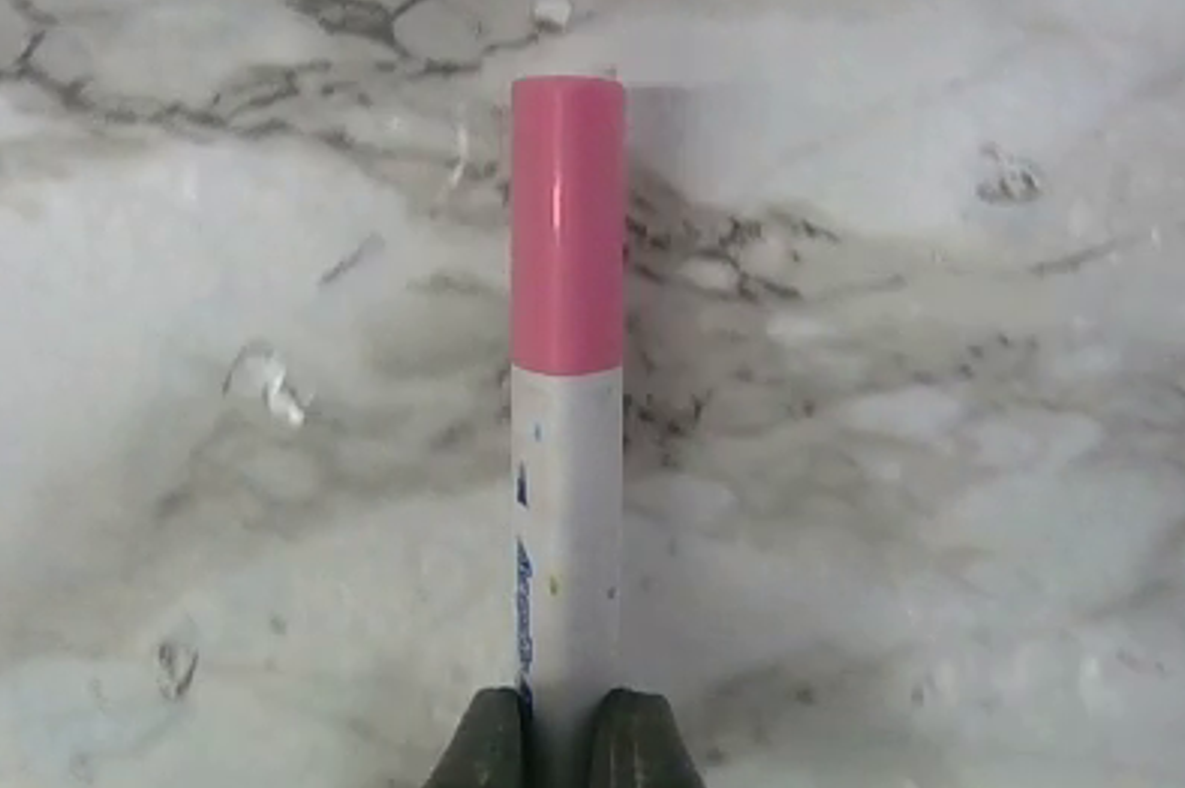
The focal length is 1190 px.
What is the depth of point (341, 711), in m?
0.172
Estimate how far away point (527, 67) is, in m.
0.141
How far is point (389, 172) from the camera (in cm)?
14.7
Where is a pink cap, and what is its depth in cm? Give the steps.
Position in the image: (566, 118)
Edge pixels: (569, 76), (569, 374)
Apparent size = 374 - 76 = 298 px
Actual size: about 3.0 cm
Depth = focal length * actual size / apparent size = 1190 * 3.0 / 298 = 12.0 cm
